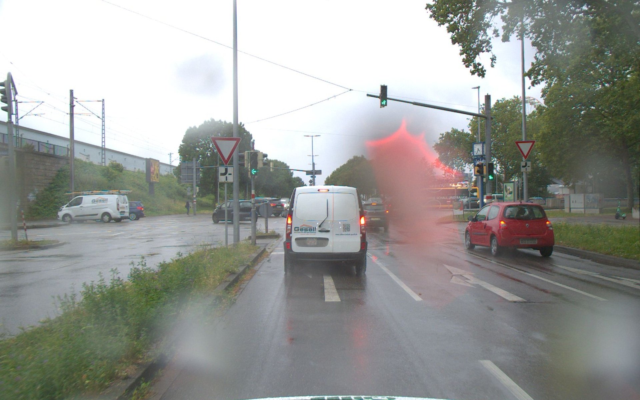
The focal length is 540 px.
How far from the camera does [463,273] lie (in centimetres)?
1119

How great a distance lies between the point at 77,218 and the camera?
3909cm

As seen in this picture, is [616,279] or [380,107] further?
[380,107]

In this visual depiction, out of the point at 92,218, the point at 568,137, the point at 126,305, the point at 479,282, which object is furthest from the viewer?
the point at 568,137

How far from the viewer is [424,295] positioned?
28.6 feet

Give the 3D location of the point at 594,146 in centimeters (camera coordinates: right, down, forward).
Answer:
(2150, -385, 4302)

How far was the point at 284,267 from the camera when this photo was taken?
34.5 feet

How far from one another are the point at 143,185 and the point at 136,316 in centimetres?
6755

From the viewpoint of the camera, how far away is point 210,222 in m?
14.4

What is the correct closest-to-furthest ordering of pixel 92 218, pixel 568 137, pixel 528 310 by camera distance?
1. pixel 528 310
2. pixel 92 218
3. pixel 568 137

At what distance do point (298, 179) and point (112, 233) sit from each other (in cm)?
1956

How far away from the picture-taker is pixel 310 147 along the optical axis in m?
10.6

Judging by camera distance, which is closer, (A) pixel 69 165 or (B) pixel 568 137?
(B) pixel 568 137

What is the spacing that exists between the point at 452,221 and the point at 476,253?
60.7 ft

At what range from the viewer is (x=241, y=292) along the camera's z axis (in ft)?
29.3

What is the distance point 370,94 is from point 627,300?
15435 mm

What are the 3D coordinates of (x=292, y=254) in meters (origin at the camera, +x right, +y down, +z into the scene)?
(-0.65, 1.08, 10.56)

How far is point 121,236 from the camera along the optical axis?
2470 cm

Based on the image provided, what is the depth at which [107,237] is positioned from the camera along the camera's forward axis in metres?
24.8

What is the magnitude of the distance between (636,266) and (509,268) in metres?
3.34

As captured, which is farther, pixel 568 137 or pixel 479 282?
pixel 568 137

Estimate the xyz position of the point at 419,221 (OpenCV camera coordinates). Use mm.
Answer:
(6360, 1589, 36336)

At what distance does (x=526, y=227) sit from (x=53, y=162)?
5390 centimetres
